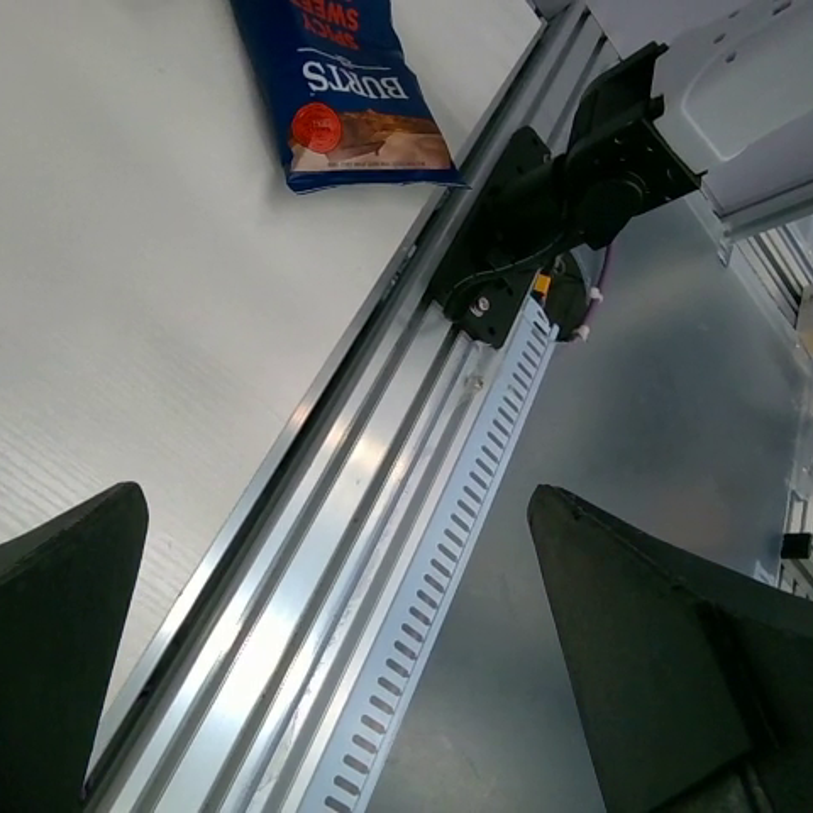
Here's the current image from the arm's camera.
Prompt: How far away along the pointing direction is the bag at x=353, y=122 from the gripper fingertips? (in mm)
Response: 304mm.

